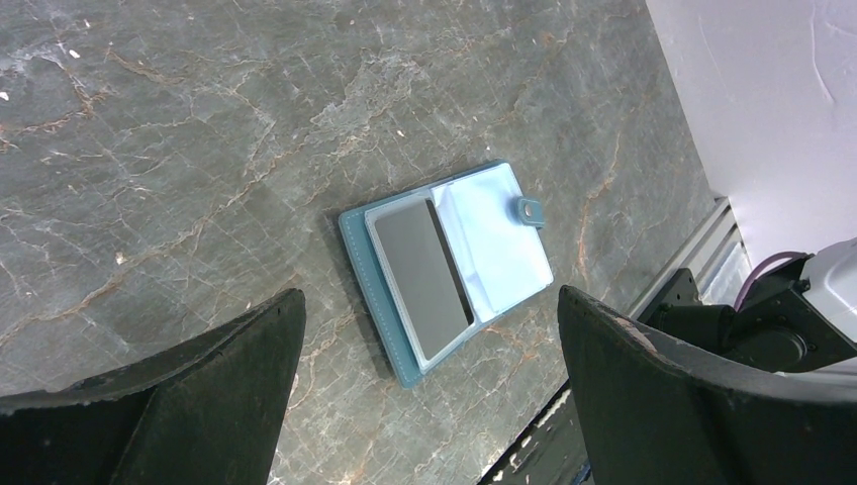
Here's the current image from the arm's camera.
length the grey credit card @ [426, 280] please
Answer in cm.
8.6 centimeters
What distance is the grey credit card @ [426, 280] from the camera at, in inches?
10.4 inches
